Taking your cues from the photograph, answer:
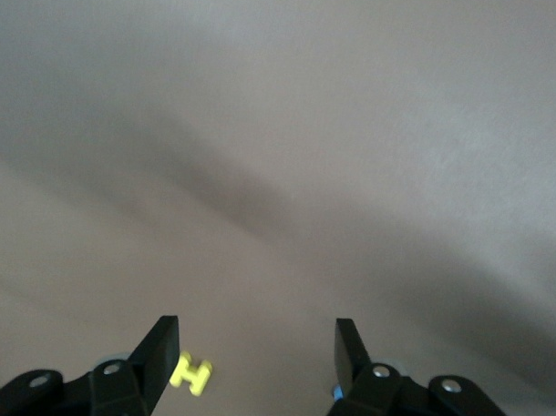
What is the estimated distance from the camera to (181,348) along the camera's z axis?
0.311 meters

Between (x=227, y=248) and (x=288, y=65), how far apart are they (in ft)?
0.474

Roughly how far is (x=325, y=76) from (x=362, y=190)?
0.280 feet

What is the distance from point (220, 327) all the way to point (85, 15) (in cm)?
25.6

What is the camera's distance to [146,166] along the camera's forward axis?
0.876ft

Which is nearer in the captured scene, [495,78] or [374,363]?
[374,363]

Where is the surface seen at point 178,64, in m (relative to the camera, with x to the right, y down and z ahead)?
(-0.069, -0.100, 0.245)

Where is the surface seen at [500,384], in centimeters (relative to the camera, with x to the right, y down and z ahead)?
(19.0, 15.1, 29.8)

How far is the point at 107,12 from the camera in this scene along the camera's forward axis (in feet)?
0.783

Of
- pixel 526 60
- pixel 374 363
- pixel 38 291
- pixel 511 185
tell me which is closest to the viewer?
pixel 374 363

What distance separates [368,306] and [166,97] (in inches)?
8.81

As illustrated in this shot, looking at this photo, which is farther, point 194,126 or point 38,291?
point 38,291

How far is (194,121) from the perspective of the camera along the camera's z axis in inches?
10.04

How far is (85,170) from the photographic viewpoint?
0.890 feet

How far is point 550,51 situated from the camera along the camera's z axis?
226mm

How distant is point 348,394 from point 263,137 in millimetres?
192

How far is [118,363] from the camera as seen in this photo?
4.43 inches

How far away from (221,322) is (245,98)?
0.184 metres

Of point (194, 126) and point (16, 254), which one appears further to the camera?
point (16, 254)

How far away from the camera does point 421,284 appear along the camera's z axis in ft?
0.912

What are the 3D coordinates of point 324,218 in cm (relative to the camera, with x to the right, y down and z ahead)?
(3.5, 0.8, 26.9)

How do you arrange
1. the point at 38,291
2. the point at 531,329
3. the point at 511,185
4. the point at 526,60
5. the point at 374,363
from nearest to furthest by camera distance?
the point at 374,363 < the point at 526,60 < the point at 511,185 < the point at 531,329 < the point at 38,291

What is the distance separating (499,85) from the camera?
23.4 centimetres
